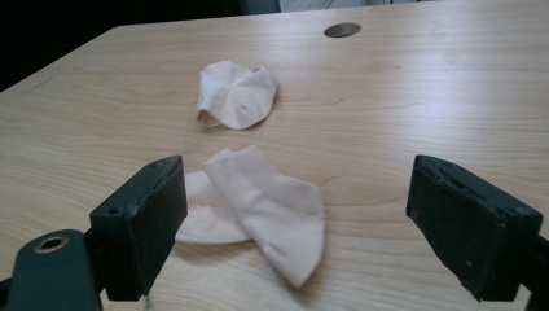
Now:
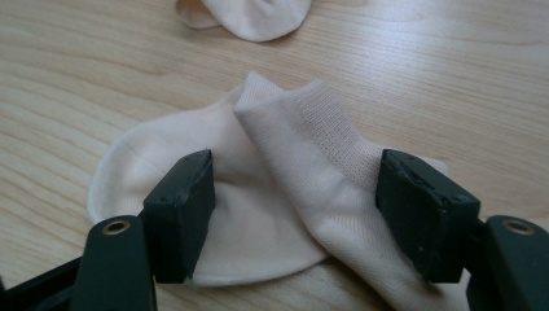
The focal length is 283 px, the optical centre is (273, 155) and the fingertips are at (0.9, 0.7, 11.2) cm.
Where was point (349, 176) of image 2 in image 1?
[265, 193]
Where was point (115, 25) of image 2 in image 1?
[169, 132]
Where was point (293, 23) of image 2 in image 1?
[260, 117]
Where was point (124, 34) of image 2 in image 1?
[173, 135]
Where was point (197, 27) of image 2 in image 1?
[210, 127]
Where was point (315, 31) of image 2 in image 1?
[276, 119]
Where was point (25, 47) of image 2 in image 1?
[127, 149]
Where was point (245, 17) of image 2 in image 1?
[235, 118]
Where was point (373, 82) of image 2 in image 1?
[304, 141]
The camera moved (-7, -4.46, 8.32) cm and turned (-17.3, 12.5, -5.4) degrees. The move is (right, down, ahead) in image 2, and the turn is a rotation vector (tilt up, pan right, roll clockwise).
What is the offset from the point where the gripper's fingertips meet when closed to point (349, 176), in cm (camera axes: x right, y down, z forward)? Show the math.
In image 1: (265, 193)
Lens distortion: small
Without the rotation = (265, 193) rotated by (17.3, -12.5, 5.4) degrees = (202, 102)
Shift in x = 202 - 349 = -147 px
Pixels from centre = 202 - 273 = -71 px
Depth = (focal length * move right - pixels from centre * move ahead) / shift = (283 * (-7) - (-71) * 8.32) / (-147) = (-1981 - (-590.72)) / (-147) = -1390.28 / (-147) = 9.5 cm
Right of the camera = (x - centre x) * depth / focal length = (349 - 273) * 9.5 / 283 = 2.6 cm
Down from the camera = (y - centre y) * depth / focal length = (176 - 155) * 9.5 / 283 = 0.7 cm
From the fingertips = (right, down, depth) - fingertips = (2.6, 0.7, 9.5) - (0.9, 0.7, 11.2) = (1.7, 0.0, -1.7) cm
Between the fingers? yes
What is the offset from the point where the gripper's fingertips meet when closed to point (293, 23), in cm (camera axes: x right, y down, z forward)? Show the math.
In image 1: (260, 117)
Lens distortion: small
Without the rotation = (260, 117) rotated by (17.3, -12.5, 5.4) degrees = (200, 16)
Shift in x = 200 - 293 = -93 px
Pixels from centre = 200 - 273 = -73 px
Depth = (focal length * move right - pixels from centre * move ahead) / shift = (283 * (-7) - (-73) * 8.32) / (-93) = (-1981 - (-607.36)) / (-93) = -1373.64 / (-93) = 14.8 cm
Right of the camera = (x - centre x) * depth / focal length = (293 - 273) * 14.8 / 283 = 1.0 cm
Down from the camera = (y - centre y) * depth / focal length = (23 - 155) * 14.8 / 283 = -6.9 cm
From the fingertips = (right, down, depth) - fingertips = (1.0, -6.9, 14.8) - (0.9, 0.7, 11.2) = (0.1, -7.6, 3.6) cm
Between the fingers? no
